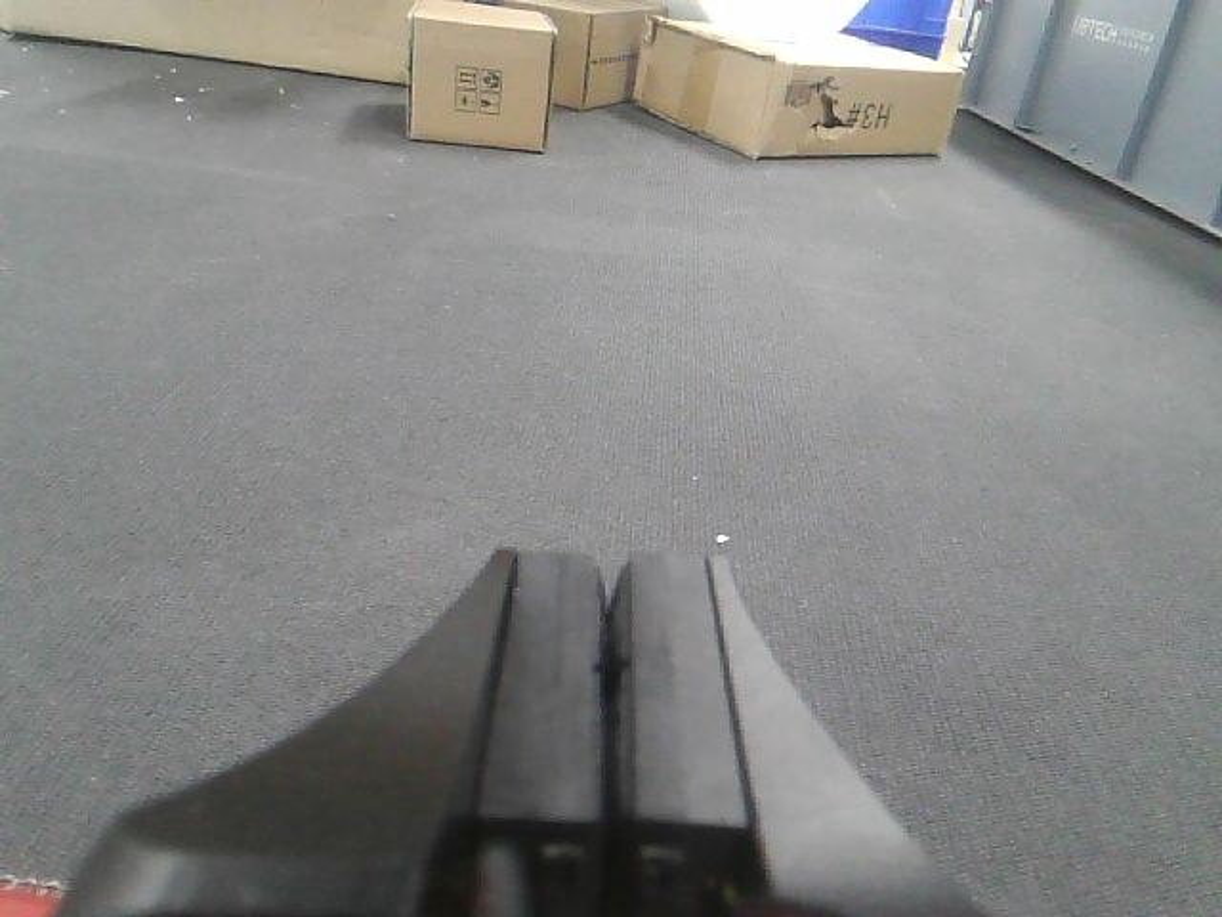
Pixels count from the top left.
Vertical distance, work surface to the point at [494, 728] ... 134 mm
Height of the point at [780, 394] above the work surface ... 0 mm
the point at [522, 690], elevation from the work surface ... 132 mm
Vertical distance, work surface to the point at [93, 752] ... 0 mm
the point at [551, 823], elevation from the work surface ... 136 mm
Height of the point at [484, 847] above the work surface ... 134 mm
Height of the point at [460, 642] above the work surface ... 132 mm
